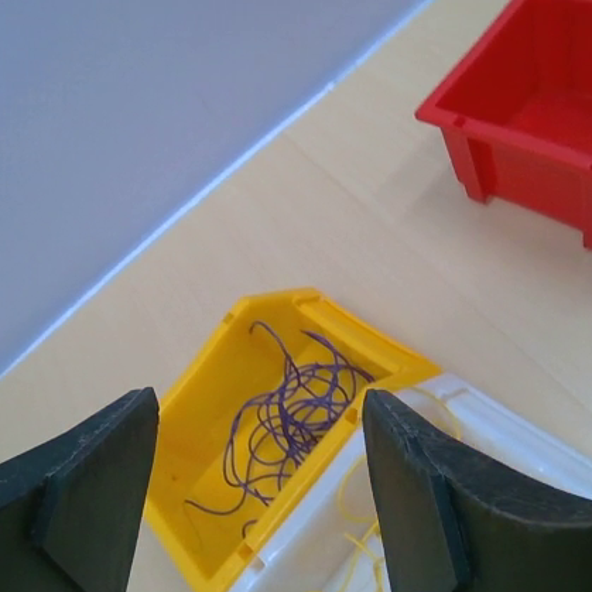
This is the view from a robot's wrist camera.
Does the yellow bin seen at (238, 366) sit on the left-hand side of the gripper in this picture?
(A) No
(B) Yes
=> (B) Yes
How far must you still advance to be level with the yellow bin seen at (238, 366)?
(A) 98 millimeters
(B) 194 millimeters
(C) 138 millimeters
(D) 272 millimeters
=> (C) 138 millimeters
